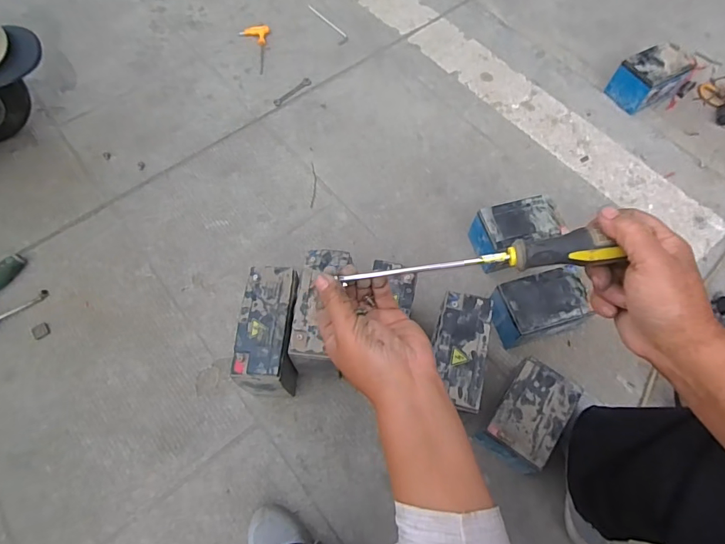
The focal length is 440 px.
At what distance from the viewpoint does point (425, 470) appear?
1.061ft

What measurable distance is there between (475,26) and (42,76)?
1.197 meters

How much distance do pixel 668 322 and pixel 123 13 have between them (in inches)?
62.28

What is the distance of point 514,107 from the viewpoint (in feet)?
3.758

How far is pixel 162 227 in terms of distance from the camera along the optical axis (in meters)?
0.966

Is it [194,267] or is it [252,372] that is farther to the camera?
[194,267]

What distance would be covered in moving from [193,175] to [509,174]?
0.737 meters

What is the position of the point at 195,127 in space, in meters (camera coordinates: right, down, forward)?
(-0.415, -0.361, 1.106)

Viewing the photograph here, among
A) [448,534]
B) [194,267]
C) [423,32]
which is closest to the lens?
[448,534]

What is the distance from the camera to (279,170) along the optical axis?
1.038 metres

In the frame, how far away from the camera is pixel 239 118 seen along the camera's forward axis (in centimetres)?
112.0

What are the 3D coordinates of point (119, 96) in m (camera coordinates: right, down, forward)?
(-0.635, -0.458, 1.161)

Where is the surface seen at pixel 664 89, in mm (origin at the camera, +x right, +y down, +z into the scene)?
(758, -457, 1113)

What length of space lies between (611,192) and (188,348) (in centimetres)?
98.3

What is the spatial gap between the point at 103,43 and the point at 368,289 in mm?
1299

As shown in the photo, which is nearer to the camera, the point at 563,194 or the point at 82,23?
the point at 563,194

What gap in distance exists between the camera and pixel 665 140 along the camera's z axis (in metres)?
1.105

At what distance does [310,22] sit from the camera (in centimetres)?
129.8

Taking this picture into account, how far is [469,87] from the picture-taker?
1176mm

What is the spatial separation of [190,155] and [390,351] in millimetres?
900

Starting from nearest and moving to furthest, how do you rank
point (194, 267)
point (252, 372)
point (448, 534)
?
point (448, 534), point (252, 372), point (194, 267)

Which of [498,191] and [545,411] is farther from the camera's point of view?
[498,191]

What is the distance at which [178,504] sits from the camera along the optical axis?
72.8cm
